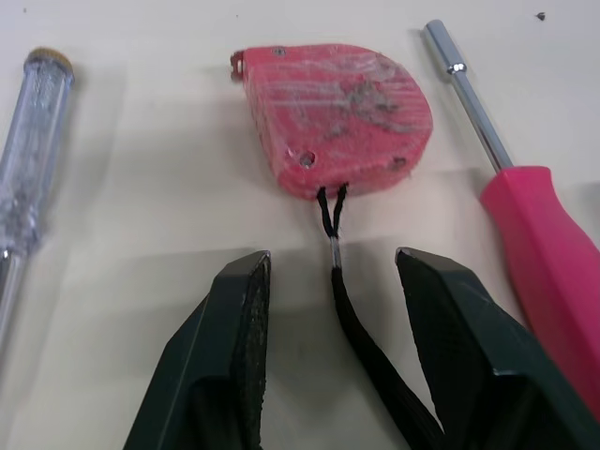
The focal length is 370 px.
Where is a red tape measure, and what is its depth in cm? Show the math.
Position in the image: (337, 117)
Edges: (256, 126), (429, 109)
Size in pixels = sqrt((429 - 256)^2 + (126 - 109)^2) = 174 px
Physical size ≈ 5.8 cm
Distance from the camera = focal length * physical size / size in pixels = 370 * 5.8 / 174 = 12.3 cm
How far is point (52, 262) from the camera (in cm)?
10.0
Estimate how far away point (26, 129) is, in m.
0.108
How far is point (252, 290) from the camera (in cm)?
8.0
